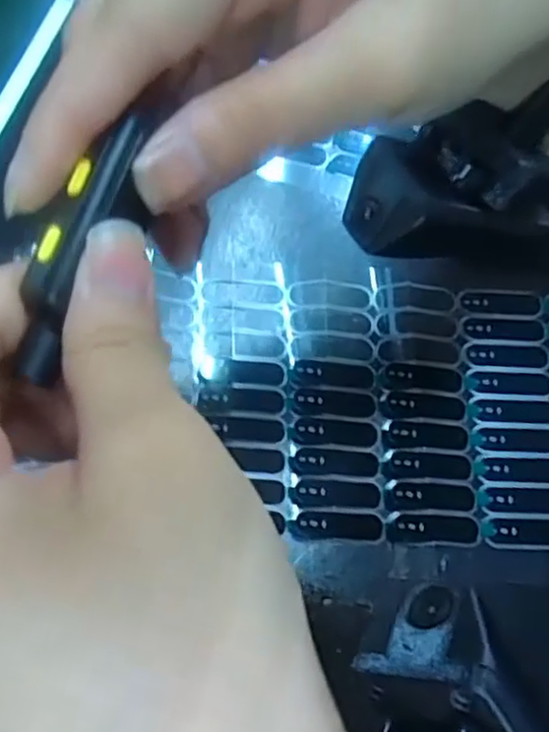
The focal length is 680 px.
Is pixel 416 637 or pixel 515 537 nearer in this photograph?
pixel 416 637

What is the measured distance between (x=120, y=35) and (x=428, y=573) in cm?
23.7

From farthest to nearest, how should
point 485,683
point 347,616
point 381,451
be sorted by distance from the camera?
point 381,451 > point 347,616 > point 485,683

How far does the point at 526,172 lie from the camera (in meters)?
0.190

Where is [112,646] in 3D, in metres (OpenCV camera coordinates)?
(-0.020, 0.035, 0.082)

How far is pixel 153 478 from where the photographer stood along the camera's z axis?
94 millimetres

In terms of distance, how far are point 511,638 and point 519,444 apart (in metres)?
0.081

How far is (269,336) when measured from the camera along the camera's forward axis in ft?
1.009

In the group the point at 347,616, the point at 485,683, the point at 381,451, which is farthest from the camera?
the point at 381,451

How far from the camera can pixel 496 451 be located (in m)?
0.304

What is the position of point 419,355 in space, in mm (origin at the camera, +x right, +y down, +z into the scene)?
(65, -5, 314)

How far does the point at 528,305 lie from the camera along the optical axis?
1.092 ft

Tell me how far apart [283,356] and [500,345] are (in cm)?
10.1

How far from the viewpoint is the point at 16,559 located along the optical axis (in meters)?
0.083

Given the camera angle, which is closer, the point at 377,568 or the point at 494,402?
the point at 377,568

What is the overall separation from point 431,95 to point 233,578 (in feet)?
0.332

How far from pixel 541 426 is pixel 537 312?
5.7cm

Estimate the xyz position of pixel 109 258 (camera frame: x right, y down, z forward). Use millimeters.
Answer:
(-30, -19, 119)

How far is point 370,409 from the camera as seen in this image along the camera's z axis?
30.3 centimetres

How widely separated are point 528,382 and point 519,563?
0.081 meters

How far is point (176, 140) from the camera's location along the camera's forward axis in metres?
0.125

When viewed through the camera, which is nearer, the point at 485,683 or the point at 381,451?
the point at 485,683

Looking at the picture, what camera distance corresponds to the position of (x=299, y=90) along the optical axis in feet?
0.412
